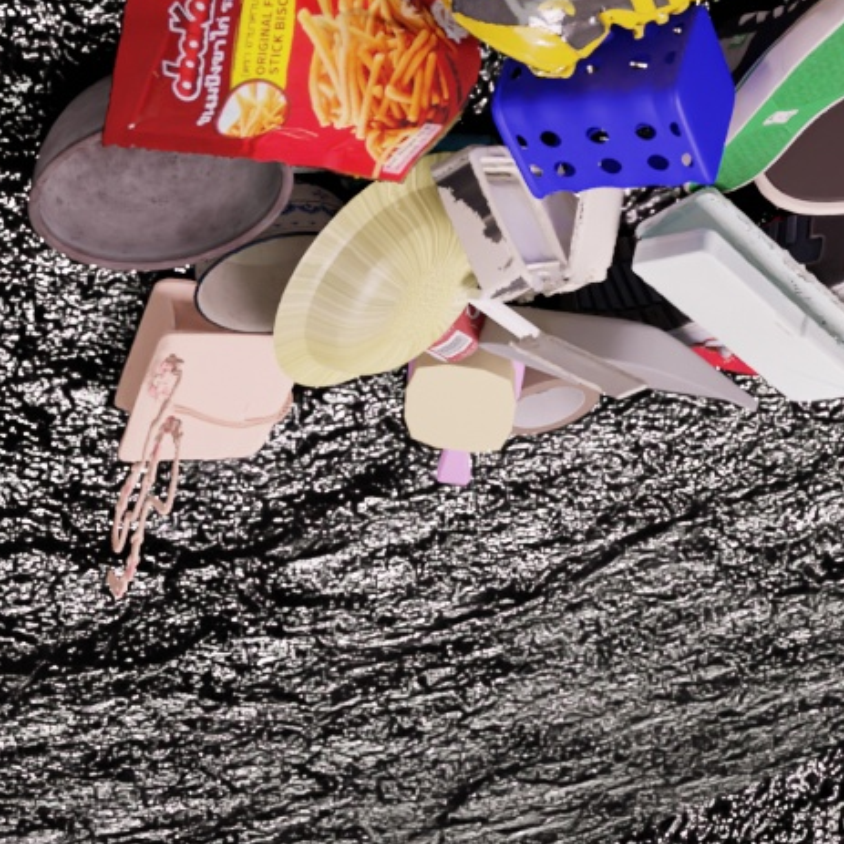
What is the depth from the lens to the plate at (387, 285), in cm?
107.5
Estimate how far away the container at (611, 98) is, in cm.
97.5
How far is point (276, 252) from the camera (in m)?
1.045
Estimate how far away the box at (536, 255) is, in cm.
104.7
